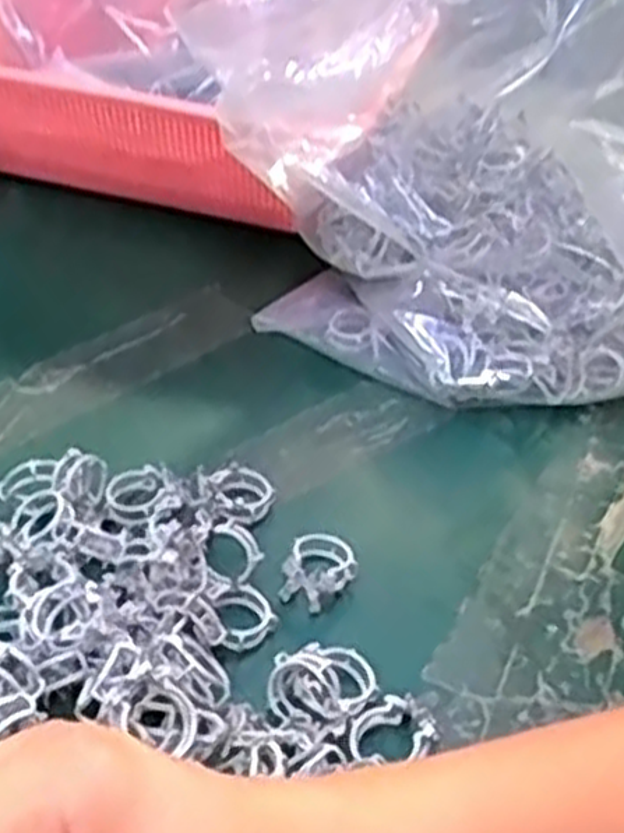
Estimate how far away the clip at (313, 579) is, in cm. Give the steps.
Edge pixels: (317, 533), (317, 615)
Physical span ≈ 3.2 cm
Span in pixels = 615 − 533 = 82 px
Focal length ≈ 1040 px
Distance from the camera = focal length × physical span ÷ span in pixels = 1040 × 3.2 ÷ 82 = 40.6 cm
